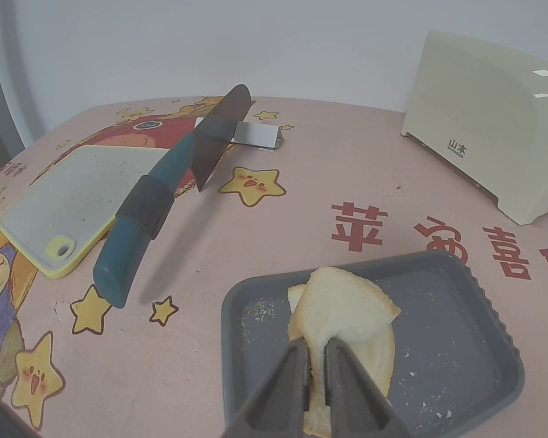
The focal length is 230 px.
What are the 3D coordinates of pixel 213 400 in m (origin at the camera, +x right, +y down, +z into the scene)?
(-0.035, 0.093, 0.101)

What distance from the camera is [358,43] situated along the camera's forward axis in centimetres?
33.8

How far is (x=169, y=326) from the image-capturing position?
0.133 meters

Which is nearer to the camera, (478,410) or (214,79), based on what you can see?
(478,410)

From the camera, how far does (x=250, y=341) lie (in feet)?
0.394

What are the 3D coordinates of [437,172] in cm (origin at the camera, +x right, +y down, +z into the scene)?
(19.6, -5.9, 23.2)

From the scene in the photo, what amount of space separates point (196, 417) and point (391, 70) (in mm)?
521

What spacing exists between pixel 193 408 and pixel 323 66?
50.6cm

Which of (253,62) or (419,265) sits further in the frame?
(253,62)

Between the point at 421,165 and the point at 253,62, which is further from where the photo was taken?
the point at 253,62

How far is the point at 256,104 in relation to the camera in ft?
1.406

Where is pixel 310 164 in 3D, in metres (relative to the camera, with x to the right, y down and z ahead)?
(0.039, -0.060, 0.251)

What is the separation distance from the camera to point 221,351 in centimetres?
11.2

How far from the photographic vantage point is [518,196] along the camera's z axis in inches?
6.04

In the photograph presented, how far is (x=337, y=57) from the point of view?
36.8 centimetres

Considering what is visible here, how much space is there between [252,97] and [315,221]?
39.3 centimetres

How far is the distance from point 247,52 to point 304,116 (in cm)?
20.9

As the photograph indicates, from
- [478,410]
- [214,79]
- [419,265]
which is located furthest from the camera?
[214,79]

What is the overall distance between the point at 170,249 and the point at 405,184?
230 millimetres

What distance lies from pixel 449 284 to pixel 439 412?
3.27 inches

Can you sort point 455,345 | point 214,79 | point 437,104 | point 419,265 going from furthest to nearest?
point 214,79
point 437,104
point 419,265
point 455,345

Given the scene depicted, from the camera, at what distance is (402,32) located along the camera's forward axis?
0.965 feet

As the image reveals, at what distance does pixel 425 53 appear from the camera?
220 mm
